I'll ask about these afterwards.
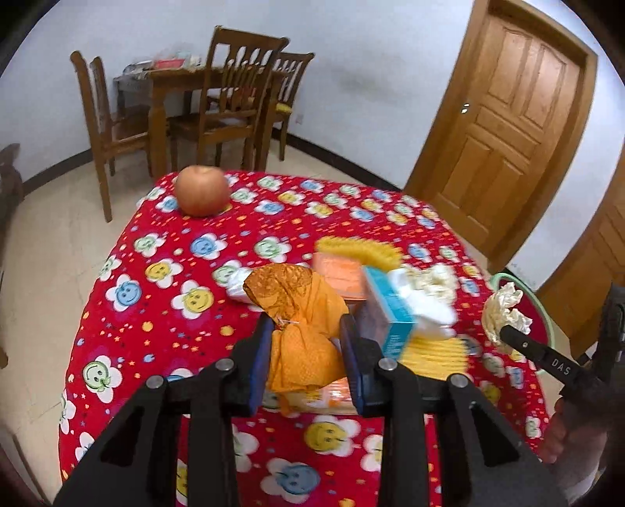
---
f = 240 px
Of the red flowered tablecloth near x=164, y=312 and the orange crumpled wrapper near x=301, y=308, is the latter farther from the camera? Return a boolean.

False

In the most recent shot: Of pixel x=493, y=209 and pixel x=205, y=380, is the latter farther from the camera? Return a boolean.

False

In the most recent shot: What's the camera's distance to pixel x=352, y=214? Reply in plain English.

I'd say 37 cm.

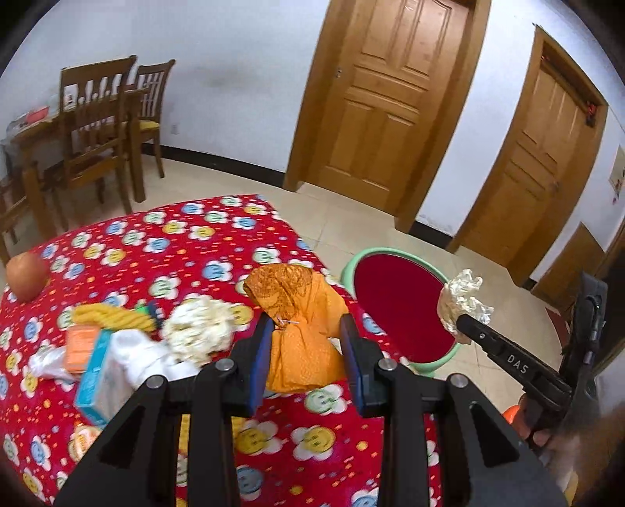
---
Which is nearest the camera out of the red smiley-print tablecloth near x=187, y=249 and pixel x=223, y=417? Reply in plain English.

It looks like pixel x=223, y=417 is nearer.

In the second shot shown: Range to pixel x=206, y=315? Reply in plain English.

I'd say 19 cm.

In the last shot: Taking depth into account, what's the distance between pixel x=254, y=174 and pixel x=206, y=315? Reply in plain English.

Just about 172 cm.

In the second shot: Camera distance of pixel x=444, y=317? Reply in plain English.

It's about 22 cm away.

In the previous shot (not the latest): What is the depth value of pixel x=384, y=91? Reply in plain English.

Depth: 138 cm.

